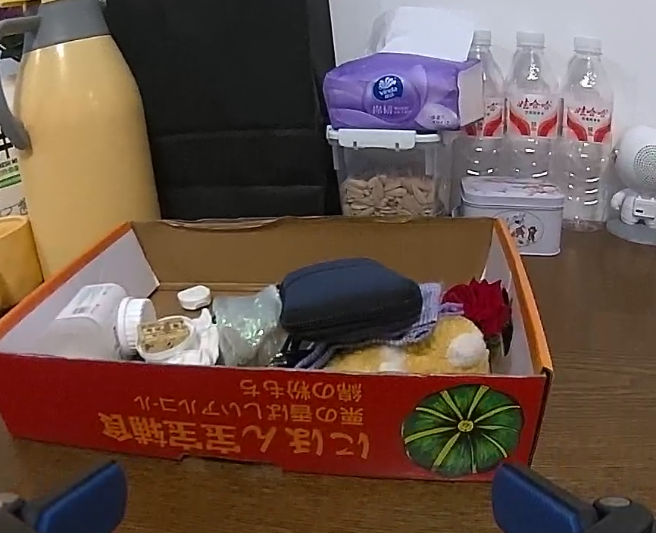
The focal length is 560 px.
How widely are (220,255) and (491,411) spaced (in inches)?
12.33

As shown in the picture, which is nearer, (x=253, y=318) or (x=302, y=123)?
(x=253, y=318)

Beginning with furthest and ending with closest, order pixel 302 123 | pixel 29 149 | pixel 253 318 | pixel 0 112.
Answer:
pixel 302 123 > pixel 29 149 > pixel 0 112 > pixel 253 318

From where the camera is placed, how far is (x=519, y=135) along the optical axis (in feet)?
1.95

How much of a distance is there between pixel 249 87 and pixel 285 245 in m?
0.20

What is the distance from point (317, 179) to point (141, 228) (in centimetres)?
19.4

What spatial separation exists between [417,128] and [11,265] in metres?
0.43

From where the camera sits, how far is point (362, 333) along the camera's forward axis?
285mm

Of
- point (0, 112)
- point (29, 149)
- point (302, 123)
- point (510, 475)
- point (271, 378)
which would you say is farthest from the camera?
point (302, 123)

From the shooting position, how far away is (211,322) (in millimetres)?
358

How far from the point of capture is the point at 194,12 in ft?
1.83

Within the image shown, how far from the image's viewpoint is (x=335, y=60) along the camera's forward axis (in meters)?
0.62

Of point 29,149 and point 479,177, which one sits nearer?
point 29,149

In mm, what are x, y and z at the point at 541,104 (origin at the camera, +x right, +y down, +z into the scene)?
(236, -184, 578)

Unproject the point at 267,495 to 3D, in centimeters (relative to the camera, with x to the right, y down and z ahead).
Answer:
(-3.1, 11.9, 27.7)

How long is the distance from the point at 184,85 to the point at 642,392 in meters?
0.54

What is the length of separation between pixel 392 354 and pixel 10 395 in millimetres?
235

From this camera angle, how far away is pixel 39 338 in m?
0.36

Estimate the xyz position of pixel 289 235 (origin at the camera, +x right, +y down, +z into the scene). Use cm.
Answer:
(-3.2, -2.7, 48.1)

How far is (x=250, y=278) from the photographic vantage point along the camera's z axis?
0.51 meters

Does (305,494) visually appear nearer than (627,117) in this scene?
Yes

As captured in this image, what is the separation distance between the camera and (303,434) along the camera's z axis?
0.28m

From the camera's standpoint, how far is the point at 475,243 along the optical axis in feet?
1.50
